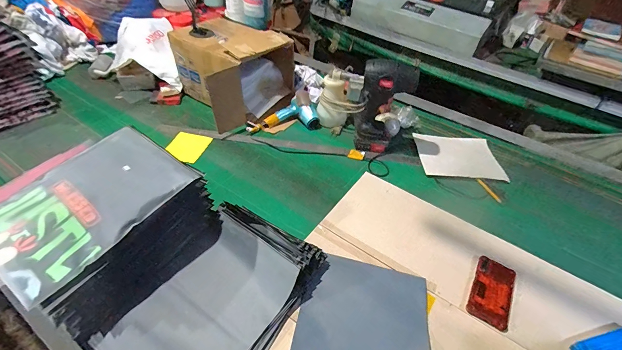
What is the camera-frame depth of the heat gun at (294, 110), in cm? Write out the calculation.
Edges: (246, 126), (319, 122)
Physical size across the view ≈ 25.6 cm
Size in the image = √((319 - 246)² + (126 - 122)²) = 73 px
Focal length ≈ 320 px
Depth = focal length · physical size / size in the image = 320 · 25.6 / 73 = 112.2 cm
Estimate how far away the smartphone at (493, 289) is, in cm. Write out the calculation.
Edges: (501, 264), (485, 322)
Physical size across the view ≈ 13.3 cm
Size in the image = √((501 - 485)² + (322 - 264)²) = 60 px
Depth = focal length · physical size / size in the image = 320 · 13.3 / 60 = 70.9 cm
